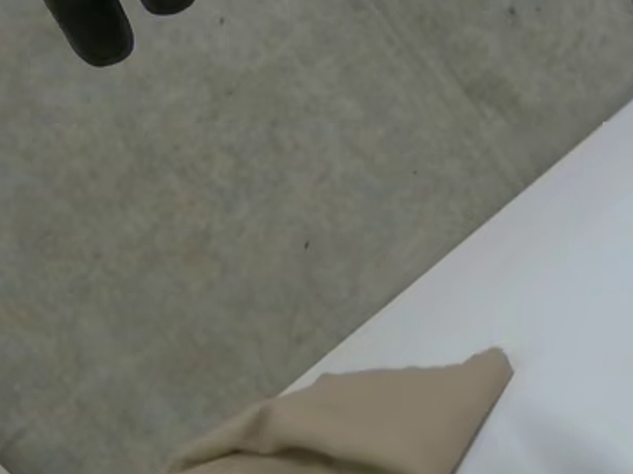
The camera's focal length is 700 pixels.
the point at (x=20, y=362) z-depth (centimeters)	70
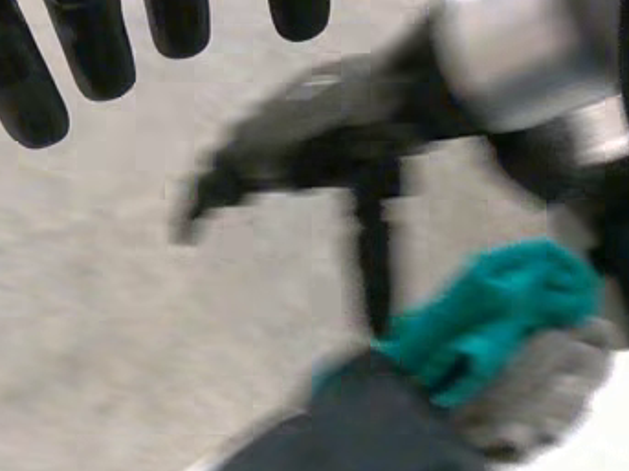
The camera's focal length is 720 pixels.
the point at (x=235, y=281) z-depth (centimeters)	92
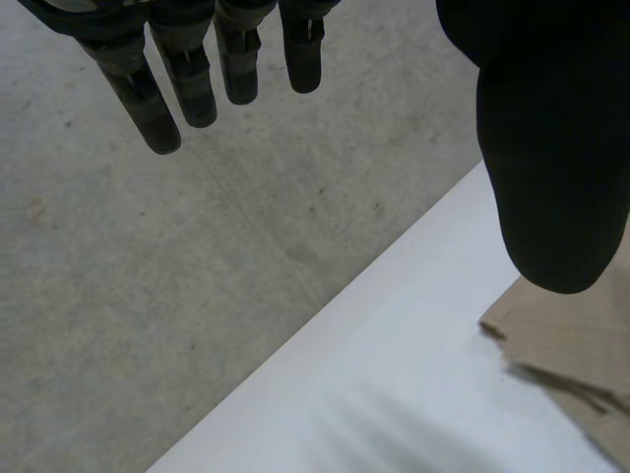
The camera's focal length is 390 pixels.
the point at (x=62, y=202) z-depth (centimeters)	58
